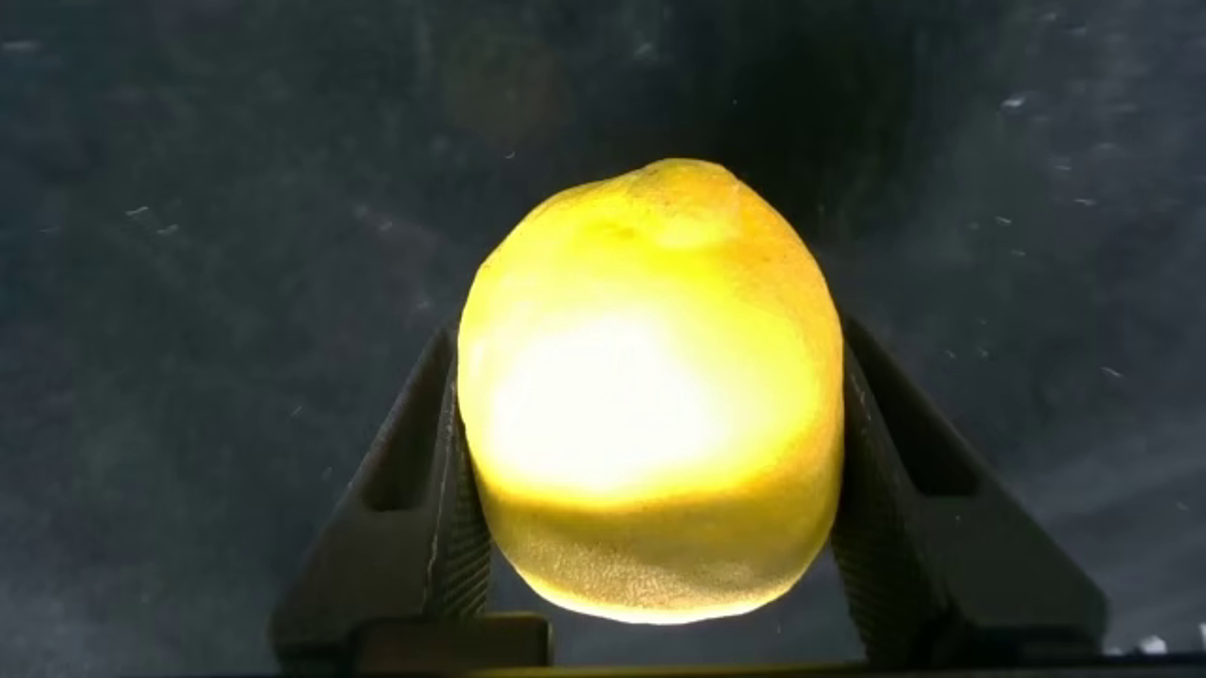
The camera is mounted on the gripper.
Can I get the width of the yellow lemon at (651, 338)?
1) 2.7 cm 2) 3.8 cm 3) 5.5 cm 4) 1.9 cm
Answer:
3
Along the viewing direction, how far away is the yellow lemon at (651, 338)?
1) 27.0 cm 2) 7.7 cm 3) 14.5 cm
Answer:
2
